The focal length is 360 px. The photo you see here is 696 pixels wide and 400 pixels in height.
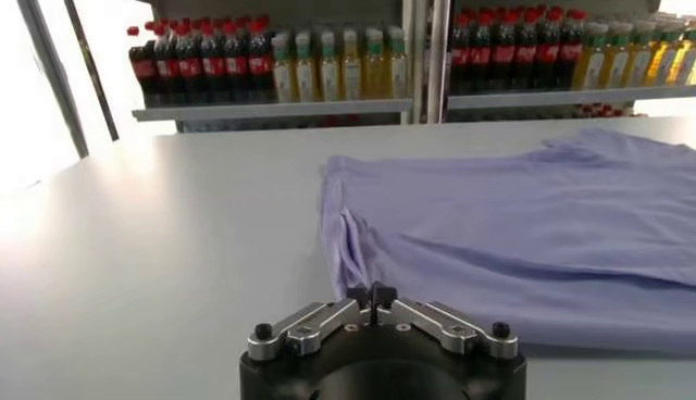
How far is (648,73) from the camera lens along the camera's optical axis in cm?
113.6

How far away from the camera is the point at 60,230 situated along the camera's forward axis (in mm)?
377

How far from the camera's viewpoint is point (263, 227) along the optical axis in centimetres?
37.0

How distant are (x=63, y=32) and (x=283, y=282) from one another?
1969mm

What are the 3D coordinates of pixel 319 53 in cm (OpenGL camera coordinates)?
(-8.8, 46.9, -110.6)

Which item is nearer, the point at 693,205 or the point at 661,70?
the point at 693,205

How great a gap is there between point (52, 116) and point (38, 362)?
206.4 centimetres

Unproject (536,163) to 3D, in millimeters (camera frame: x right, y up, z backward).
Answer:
(255, 57, -481)

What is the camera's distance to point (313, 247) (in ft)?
1.11

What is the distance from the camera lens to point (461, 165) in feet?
1.57

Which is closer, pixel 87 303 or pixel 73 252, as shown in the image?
pixel 87 303

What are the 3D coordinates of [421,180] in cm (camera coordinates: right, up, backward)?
(9.2, 3.1, -44.9)

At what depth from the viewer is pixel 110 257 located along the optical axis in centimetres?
33.4

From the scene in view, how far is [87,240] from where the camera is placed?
14.12 inches

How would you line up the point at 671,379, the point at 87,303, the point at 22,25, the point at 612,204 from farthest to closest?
the point at 22,25
the point at 612,204
the point at 87,303
the point at 671,379

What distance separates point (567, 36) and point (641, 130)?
65.2 cm

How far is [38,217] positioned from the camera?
15.87 inches

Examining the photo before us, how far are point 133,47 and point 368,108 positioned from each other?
73.1 cm

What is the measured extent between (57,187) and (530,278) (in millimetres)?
566

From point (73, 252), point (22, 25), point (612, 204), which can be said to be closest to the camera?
point (73, 252)

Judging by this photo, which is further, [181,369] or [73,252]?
[73,252]

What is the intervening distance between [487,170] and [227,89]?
3.012 feet

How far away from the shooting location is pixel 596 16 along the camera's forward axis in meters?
1.28
